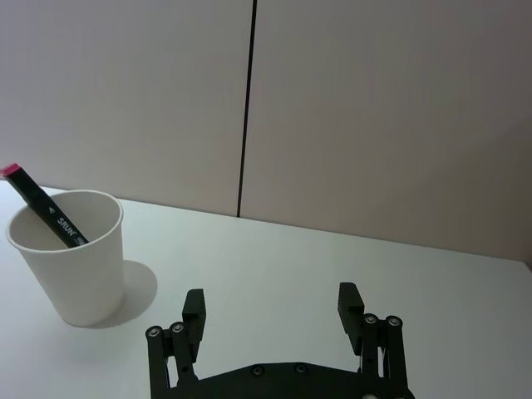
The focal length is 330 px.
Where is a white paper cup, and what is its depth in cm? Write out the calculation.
Position in the image: (80, 278)
Endpoints: (38, 281), (120, 224)
Apparent size = √((120 - 38)² + (281 - 224)²) = 100 px
Real size ≈ 8.2 cm
Distance from the camera = focal length × real size / apparent size = 330 × 8.2 / 100 = 27.1 cm
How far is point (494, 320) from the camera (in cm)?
38.6
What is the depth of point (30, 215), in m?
0.292
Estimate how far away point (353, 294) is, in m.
0.164
